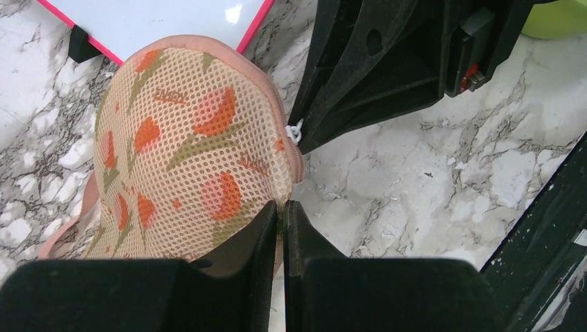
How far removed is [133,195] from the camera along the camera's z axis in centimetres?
17.2

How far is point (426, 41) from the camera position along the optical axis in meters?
0.120

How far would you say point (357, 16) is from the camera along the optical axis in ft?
0.393

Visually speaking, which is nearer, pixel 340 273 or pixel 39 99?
pixel 340 273

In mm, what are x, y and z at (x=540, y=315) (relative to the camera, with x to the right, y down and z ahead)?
(224, 134, 272)

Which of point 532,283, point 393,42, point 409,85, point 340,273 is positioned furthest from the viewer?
point 532,283

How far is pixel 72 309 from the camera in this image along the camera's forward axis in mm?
30

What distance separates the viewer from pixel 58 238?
27.7 centimetres

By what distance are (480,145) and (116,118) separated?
0.306 m

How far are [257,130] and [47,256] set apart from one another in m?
0.265

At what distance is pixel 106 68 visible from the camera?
0.974 feet

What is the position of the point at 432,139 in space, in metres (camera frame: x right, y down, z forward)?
(0.132, -0.030, 0.289)

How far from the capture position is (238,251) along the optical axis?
0.083 metres

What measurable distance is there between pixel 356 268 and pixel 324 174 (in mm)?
254

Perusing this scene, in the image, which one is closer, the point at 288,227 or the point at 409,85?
the point at 288,227

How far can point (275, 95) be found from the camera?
15.2cm

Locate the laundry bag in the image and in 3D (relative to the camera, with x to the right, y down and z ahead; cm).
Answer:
(187, 152), at (-5.7, -0.9, 15.6)

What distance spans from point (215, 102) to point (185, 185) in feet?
0.153
